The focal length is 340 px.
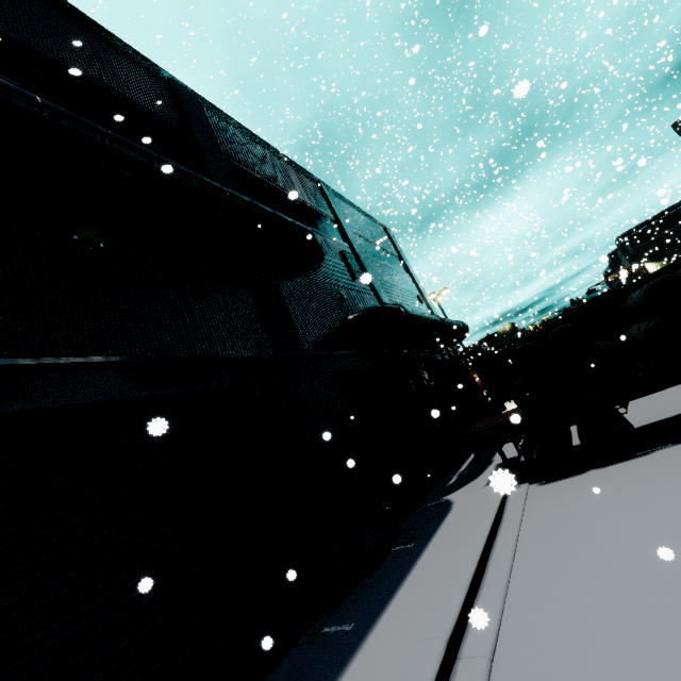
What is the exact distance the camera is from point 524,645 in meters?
3.74

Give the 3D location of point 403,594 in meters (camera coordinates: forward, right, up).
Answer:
(5.43, 1.01, -4.04)

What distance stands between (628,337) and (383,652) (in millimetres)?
9136

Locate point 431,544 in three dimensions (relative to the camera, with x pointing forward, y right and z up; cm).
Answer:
(689, 184, -412)

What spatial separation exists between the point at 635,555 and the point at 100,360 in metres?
7.54

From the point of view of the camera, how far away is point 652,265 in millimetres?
60875

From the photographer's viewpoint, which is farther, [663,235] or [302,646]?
[663,235]

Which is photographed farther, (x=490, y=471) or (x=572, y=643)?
(x=490, y=471)

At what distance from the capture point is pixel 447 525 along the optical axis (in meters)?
7.53

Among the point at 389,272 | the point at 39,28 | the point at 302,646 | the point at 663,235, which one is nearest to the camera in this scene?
the point at 302,646

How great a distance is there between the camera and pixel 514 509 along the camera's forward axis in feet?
23.8

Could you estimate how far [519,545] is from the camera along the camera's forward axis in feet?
19.2

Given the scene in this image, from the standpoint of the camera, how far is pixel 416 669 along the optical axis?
3.64 meters

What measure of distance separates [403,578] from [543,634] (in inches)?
104

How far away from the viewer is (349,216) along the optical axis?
19266 millimetres

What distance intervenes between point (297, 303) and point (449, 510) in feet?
22.5

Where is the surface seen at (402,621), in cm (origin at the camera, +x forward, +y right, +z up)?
(468, 85, -386)

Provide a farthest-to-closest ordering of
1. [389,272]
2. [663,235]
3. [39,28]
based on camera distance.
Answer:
1. [663,235]
2. [389,272]
3. [39,28]

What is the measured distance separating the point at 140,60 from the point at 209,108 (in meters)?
2.36

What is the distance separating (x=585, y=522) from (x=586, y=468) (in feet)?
9.15

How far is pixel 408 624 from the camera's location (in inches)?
180

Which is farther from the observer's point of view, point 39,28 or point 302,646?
point 39,28

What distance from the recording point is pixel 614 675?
2.98 meters
